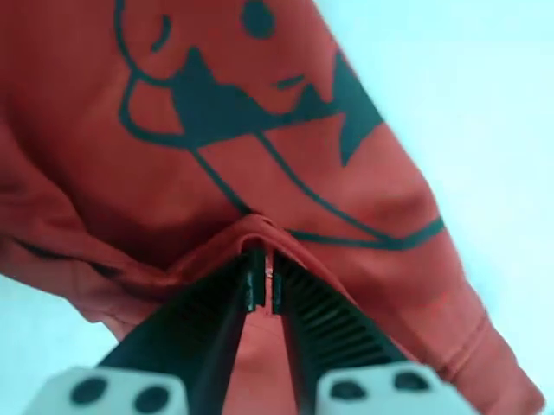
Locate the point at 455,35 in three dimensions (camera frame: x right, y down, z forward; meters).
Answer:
(0.054, -0.055, 0.125)

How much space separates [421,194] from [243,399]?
0.099 meters

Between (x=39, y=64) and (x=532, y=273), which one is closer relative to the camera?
(x=39, y=64)

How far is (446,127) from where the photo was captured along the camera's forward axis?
0.133m

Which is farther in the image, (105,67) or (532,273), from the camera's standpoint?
(532,273)

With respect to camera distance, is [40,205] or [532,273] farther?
[532,273]

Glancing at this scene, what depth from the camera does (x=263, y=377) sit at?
144 millimetres

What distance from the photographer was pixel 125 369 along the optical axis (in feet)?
0.262

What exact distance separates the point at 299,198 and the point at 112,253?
65 mm

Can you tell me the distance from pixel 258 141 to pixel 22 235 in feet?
0.264

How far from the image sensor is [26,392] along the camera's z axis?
0.511 feet

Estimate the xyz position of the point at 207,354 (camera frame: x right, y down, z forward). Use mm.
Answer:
(-17, 32, 86)

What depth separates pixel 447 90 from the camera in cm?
13.0

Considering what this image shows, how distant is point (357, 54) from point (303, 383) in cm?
9.8

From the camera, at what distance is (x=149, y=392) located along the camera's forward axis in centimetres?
7.2

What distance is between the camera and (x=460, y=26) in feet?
0.407

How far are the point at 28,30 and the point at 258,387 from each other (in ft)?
0.459

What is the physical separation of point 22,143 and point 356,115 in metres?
0.107

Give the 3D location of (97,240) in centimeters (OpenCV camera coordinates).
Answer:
(-6.3, 1.1, 13.0)

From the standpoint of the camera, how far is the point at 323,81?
0.400 feet

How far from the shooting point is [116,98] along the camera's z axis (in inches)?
4.81
